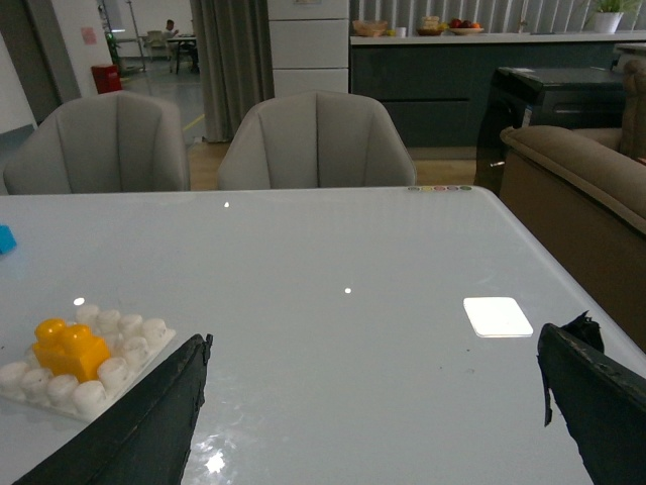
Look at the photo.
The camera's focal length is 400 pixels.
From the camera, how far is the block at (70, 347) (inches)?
~14.9 inches
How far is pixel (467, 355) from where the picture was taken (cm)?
~45.0 centimeters
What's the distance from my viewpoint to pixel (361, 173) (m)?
~1.014 meters
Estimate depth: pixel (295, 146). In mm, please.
~1024 millimeters
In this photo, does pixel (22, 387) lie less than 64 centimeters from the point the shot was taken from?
Yes
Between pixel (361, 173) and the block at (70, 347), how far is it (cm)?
~77.2 centimeters
